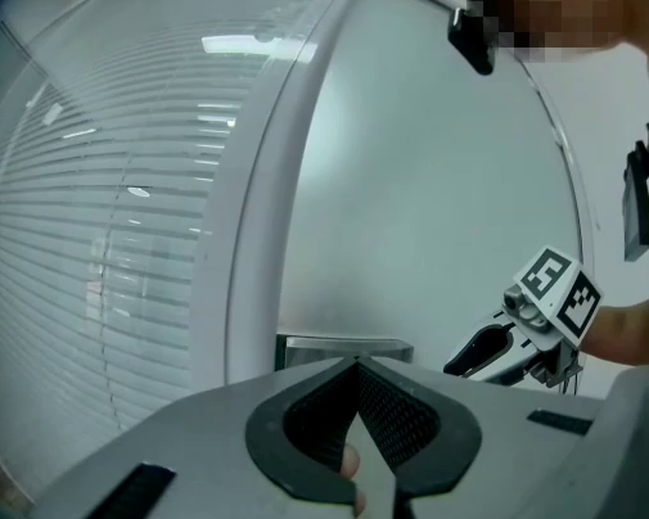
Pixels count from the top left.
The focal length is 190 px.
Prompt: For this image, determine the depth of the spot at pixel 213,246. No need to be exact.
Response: The camera is 16 centimeters from the spot at pixel 213,246.

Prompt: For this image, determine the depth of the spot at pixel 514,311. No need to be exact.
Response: The camera is 17 centimeters from the spot at pixel 514,311.

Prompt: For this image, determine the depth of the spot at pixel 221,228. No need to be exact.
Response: The camera is 16 centimeters from the spot at pixel 221,228.

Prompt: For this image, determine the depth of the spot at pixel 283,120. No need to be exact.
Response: The camera is 17 centimeters from the spot at pixel 283,120.

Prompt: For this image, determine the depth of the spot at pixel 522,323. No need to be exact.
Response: The camera is 15 centimeters from the spot at pixel 522,323.

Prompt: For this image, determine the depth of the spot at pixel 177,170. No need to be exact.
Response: The camera is 17 centimeters from the spot at pixel 177,170.

